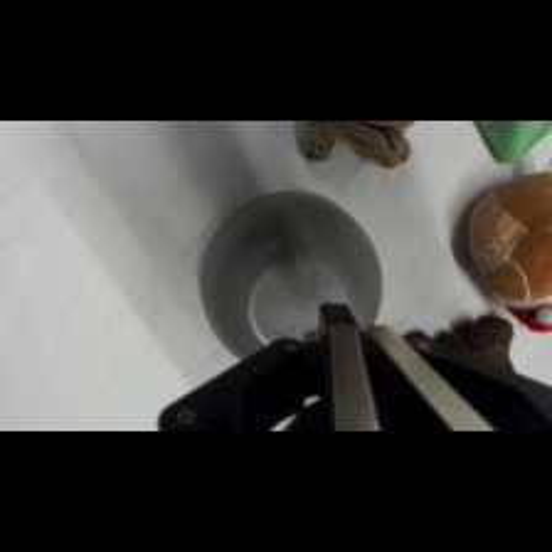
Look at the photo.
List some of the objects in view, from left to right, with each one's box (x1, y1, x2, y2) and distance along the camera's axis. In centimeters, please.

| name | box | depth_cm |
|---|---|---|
| gray cup | [200, 192, 382, 357] | 22.4 |
| brown animal figurine | [306, 121, 416, 168] | 20.7 |
| orange bread bun toy | [468, 172, 552, 333] | 23.4 |
| red object | [508, 306, 552, 333] | 26.2 |

